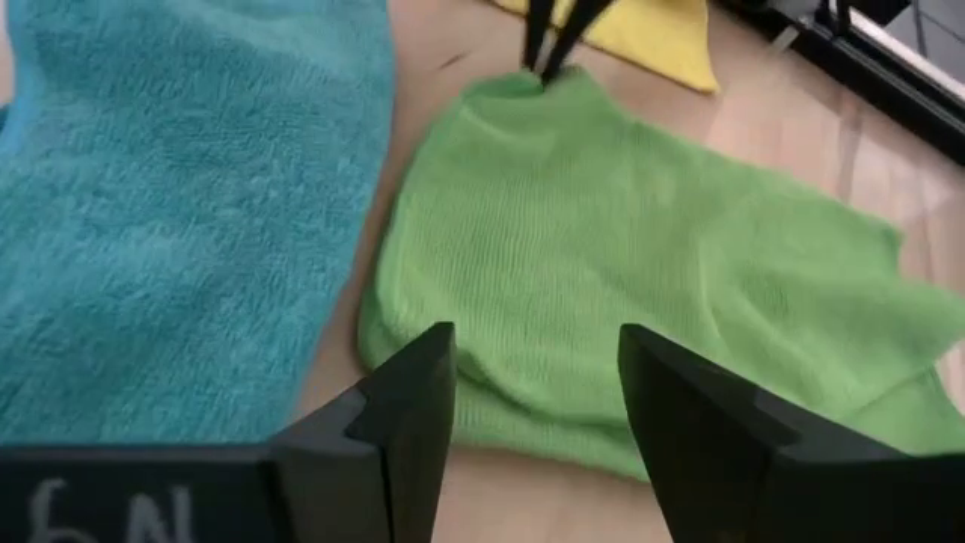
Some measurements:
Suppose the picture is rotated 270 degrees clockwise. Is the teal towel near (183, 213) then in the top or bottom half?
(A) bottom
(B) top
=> A
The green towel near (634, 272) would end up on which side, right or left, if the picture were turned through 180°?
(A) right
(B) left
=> B
